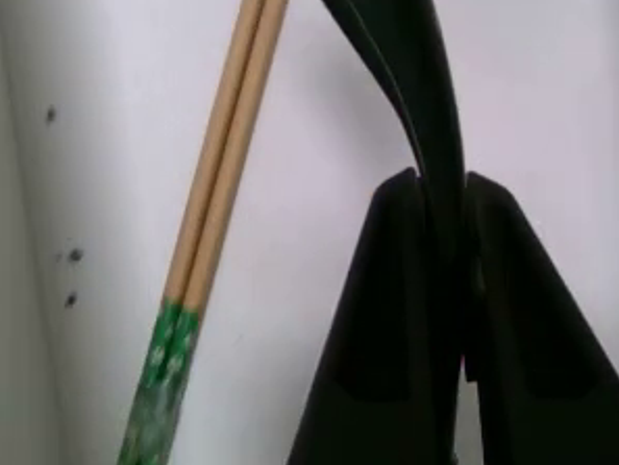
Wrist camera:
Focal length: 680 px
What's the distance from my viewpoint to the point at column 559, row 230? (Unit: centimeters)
22.3 cm
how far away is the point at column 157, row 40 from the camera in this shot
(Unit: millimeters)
219 mm
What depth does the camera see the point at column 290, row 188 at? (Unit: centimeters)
22.1 cm
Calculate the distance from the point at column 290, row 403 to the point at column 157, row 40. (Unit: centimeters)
12.3 cm
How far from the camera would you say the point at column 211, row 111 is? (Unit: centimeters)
21.9 cm
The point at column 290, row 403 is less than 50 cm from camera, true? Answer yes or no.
yes
